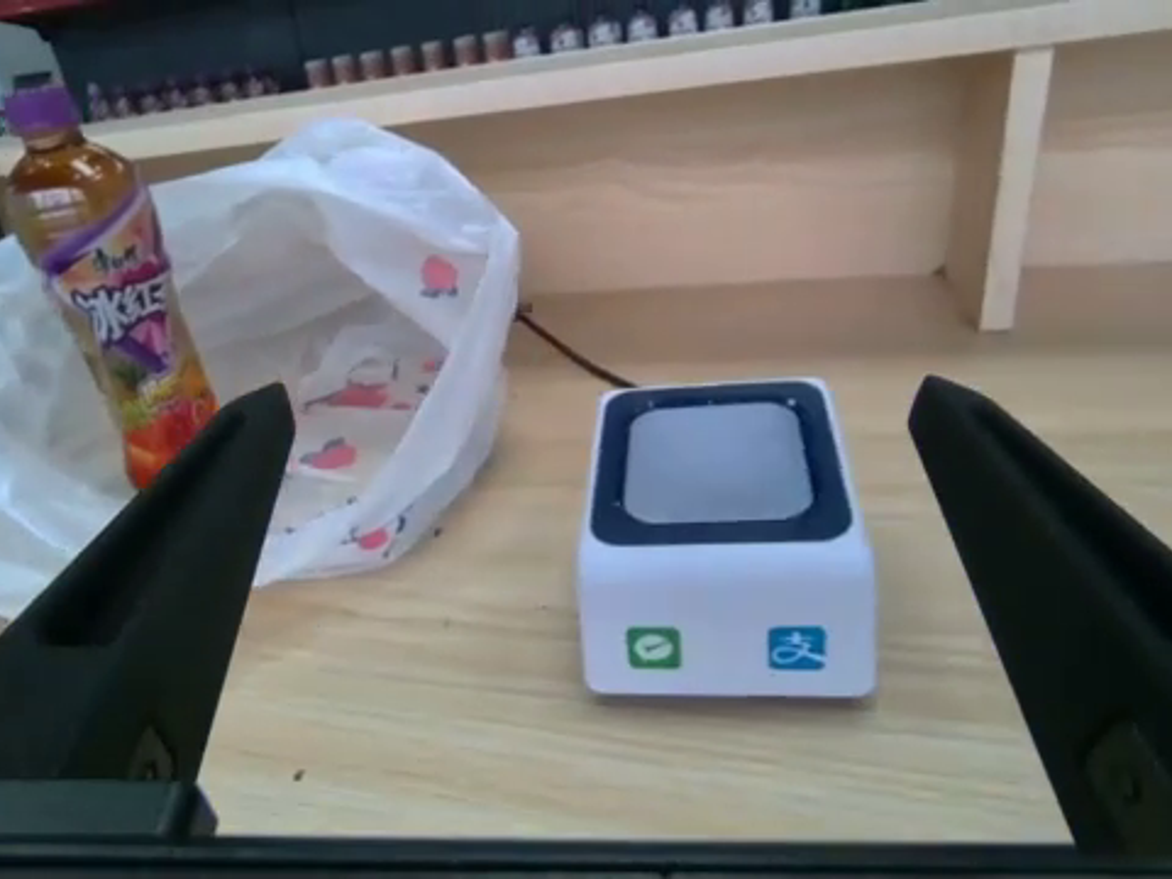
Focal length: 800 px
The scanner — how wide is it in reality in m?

0.091 meters.

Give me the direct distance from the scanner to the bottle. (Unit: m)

0.323 meters.

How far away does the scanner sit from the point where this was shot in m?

0.261 meters.

